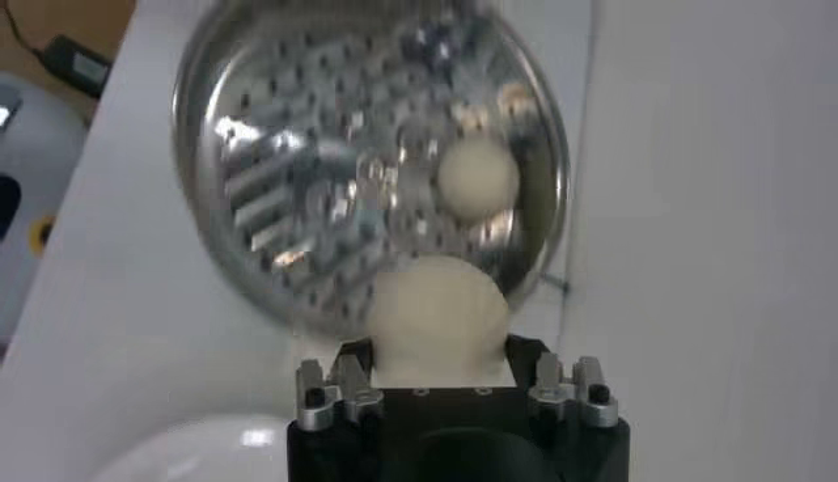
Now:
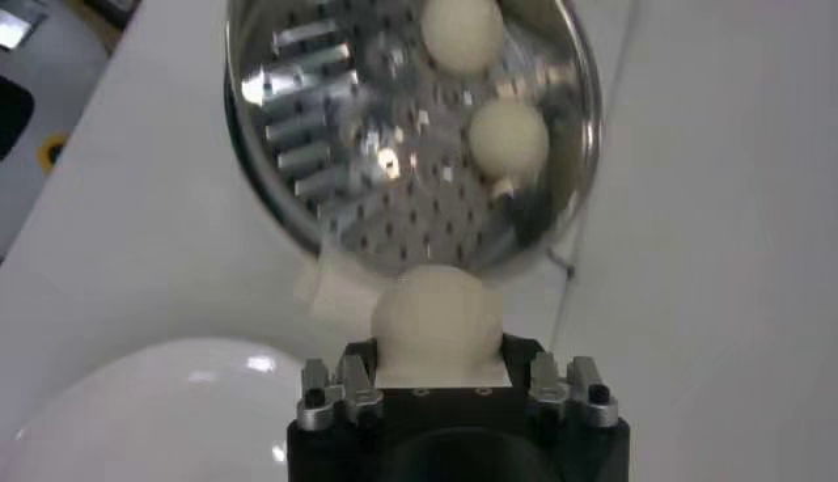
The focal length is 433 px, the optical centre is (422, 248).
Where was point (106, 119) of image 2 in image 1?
[81, 217]
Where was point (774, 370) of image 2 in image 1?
[778, 380]
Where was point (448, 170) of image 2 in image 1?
[422, 223]
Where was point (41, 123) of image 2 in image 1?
[29, 208]
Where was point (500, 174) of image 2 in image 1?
[475, 215]
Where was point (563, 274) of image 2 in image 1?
[559, 292]
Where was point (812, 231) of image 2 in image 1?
[796, 232]
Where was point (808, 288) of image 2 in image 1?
[801, 292]
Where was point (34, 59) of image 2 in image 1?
[16, 145]
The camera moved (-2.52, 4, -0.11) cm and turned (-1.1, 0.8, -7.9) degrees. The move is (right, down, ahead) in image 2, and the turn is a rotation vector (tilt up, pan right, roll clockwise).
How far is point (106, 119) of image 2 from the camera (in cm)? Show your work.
Match in image 1: (81, 217)
Lens distortion: small
With the camera's turn undone = (81, 217) rotated by (1.1, -0.8, 7.9) degrees = (78, 161)
Shift in y = 161 − 119 = 42 px
Pixels from centre = 161 − 248 = -87 px
Depth = (focal length × move down − pixels from centre × move ahead) ÷ shift = (433 × 4 − (-87) × (-0.11)) ÷ 42 = (1732 − 9.57) ÷ 42 = 1722.43 ÷ 42 = 41.0 cm
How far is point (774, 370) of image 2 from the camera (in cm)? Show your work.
Match in image 1: (778, 380)
Lens distortion: small
With the camera's turn undone = (778, 380) rotated by (1.1, -0.8, 7.9) degrees = (745, 416)
Shift in y = 416 − 370 = 46 px
Pixels from centre = 416 − 248 = 168 px
Depth = (focal length × move down − pixels from centre × move ahead) ÷ shift = (433 × 4 − 168 × (-0.11)) ÷ 46 = (1732 − (-18.48)) ÷ 46 = 1750.48 ÷ 46 = 38.1 cm
